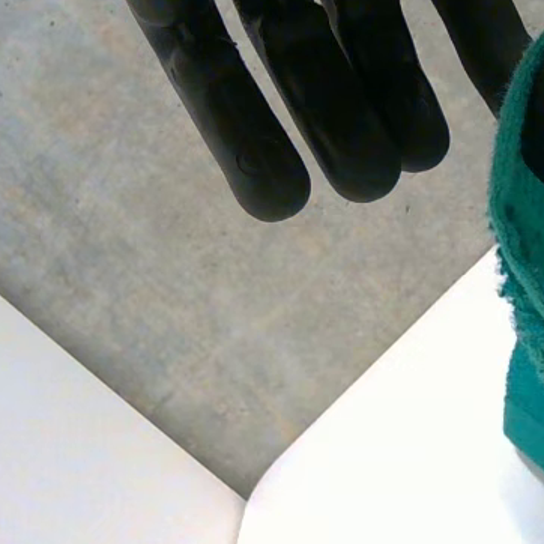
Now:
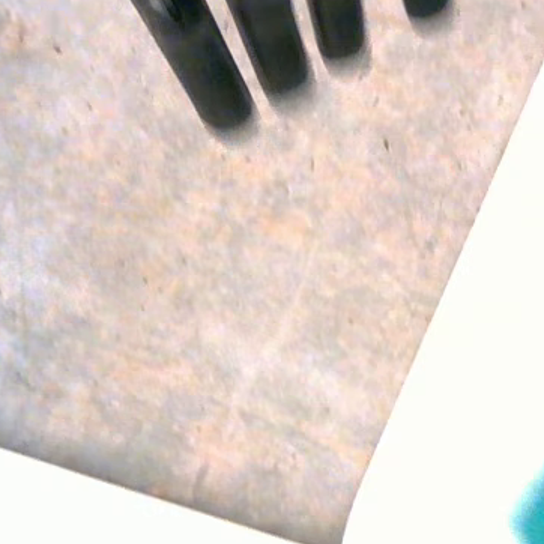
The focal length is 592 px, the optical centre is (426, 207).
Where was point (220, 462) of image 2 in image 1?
[184, 394]
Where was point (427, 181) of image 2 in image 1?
[426, 246]
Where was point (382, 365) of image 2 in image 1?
[336, 368]
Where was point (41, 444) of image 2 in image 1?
[56, 327]
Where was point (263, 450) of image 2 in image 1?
[221, 397]
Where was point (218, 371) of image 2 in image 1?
[213, 325]
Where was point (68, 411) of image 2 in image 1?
[87, 310]
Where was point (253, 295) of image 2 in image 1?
[264, 279]
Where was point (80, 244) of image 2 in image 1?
[153, 190]
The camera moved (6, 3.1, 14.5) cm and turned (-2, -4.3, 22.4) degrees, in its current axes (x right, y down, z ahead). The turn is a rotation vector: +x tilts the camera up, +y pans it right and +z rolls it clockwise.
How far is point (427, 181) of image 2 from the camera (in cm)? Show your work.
Match in image 1: (426, 246)
Lens distortion: small
Corrected for the turn = (426, 246) rotated by (2, 4.3, -22.4) degrees = (480, 214)
Disparity in x = 480 − 427 = 53 px
Pixels from centre = 480 − 426 = 54 px
Depth = (focal length × move right − pixels from centre × move ahead) ÷ disparity = (592 × 6 − 54 × 14.5) ÷ 53 = (3552 − 783) ÷ 53 = 2769 ÷ 53 = 52.2 cm
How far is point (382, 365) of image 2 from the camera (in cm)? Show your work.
Match in image 1: (336, 368)
Lens distortion: small
Corrected for the turn = (336, 368) rotated by (2, 4.3, -22.4) degrees = (444, 359)
Disparity in x = 444 − 382 = 62 px
Pixels from centre = 444 − 426 = 18 px
Depth = (focal length × move right − pixels from centre × move ahead) ÷ disparity = (592 × 6 − 18 × 14.5) ÷ 62 = (3552 − 261) ÷ 62 = 3291 ÷ 62 = 53.1 cm
